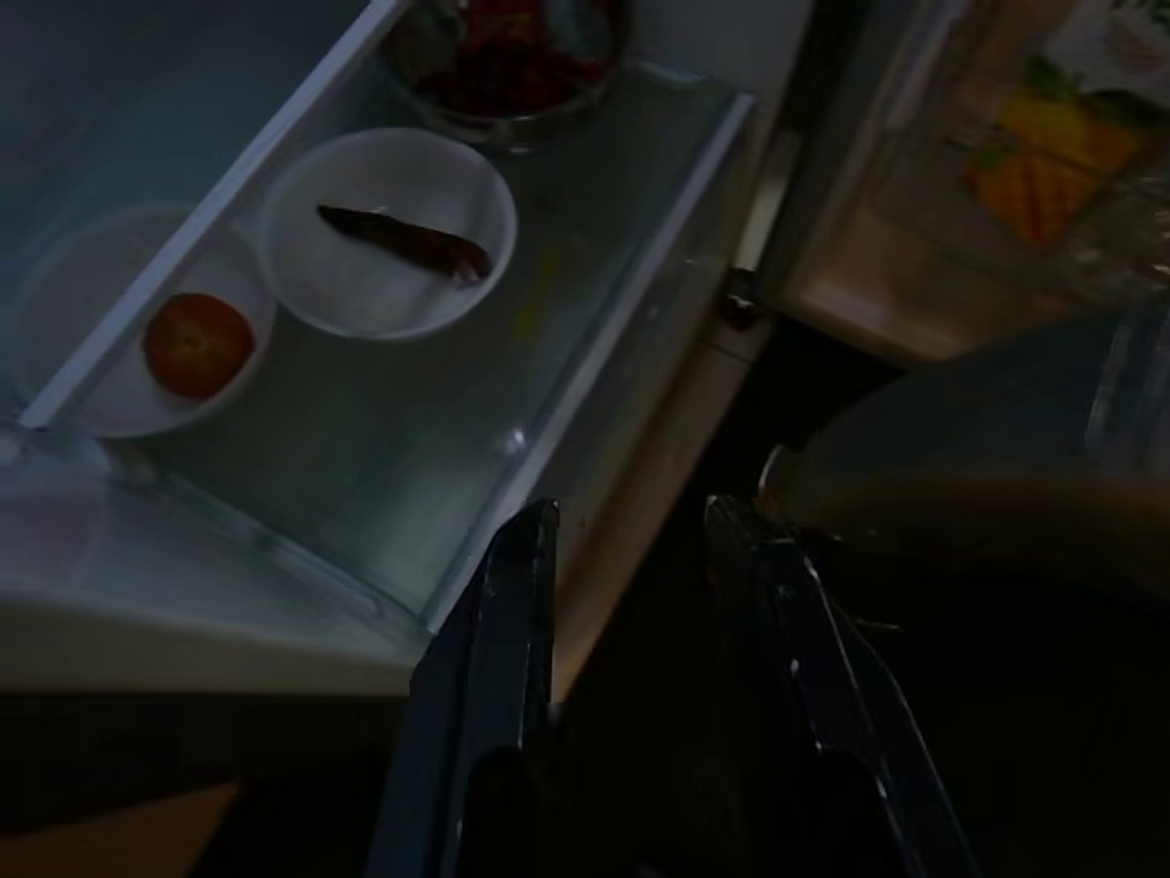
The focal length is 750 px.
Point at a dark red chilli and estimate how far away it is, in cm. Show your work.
Location: (386, 233)
Edge pixels: (319, 212), (490, 270)
Apparent size = sqrt((490 - 319)^2 + (270 - 212)^2) = 181 px
Actual size ≈ 10.8 cm
Depth = focal length * actual size / apparent size = 750 * 10.8 / 181 = 44.8 cm
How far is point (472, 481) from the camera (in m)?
0.417
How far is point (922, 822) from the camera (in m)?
0.062
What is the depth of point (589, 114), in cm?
48.1
